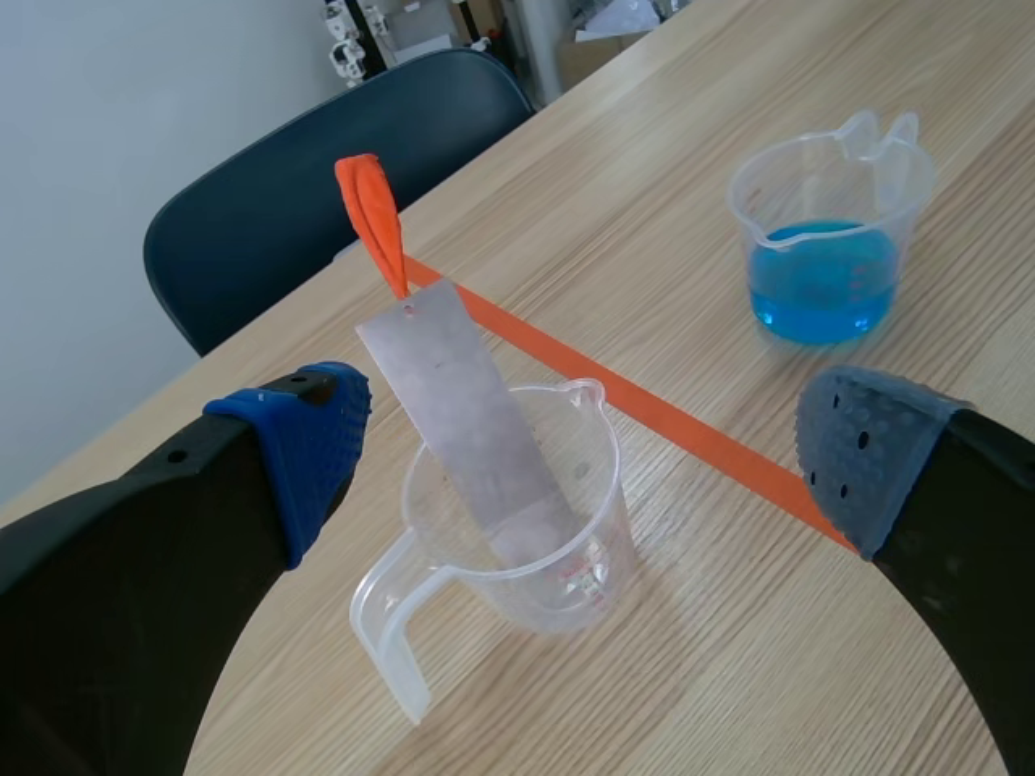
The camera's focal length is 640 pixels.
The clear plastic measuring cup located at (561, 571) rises 87 mm from the table.
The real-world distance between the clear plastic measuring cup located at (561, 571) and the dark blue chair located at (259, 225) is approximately 549 mm.
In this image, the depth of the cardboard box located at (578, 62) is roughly 2208 mm.
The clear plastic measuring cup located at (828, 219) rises 84 mm from the table.
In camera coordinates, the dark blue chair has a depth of 640 mm.
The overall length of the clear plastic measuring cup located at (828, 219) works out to 111 mm.
